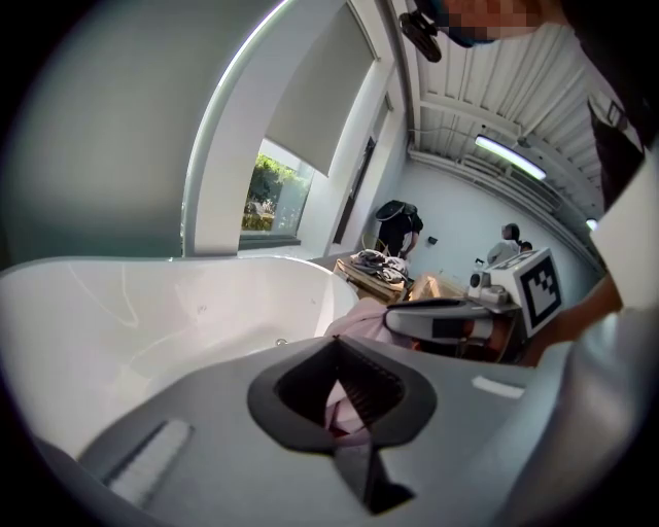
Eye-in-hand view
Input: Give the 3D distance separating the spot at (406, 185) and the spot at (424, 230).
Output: 0.98 m
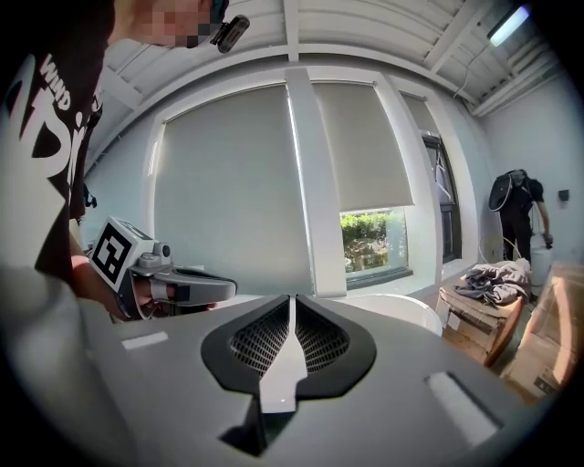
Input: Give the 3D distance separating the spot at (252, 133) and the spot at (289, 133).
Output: 0.33 m
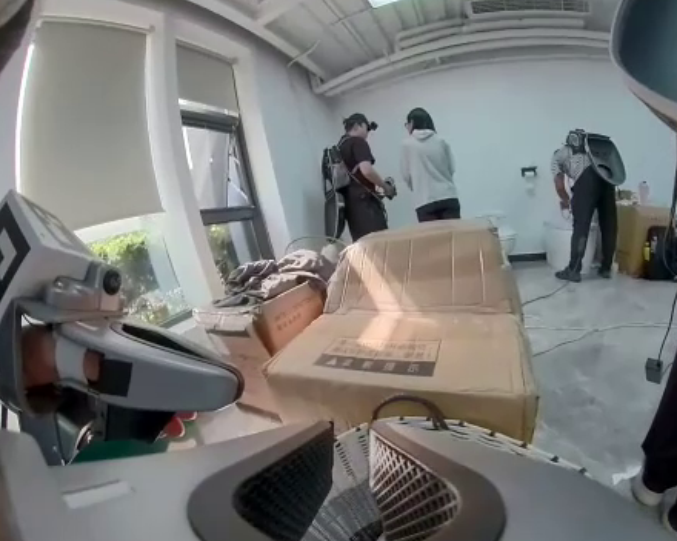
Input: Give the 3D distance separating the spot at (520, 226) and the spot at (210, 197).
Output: 3.02 m
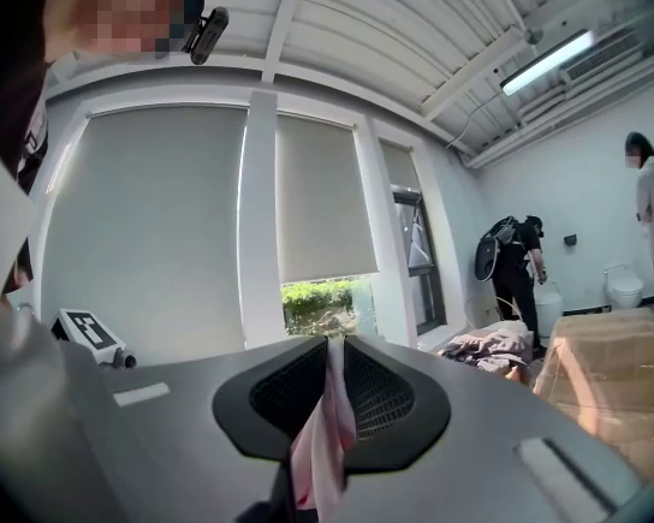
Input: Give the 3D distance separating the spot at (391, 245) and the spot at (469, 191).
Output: 1.77 m
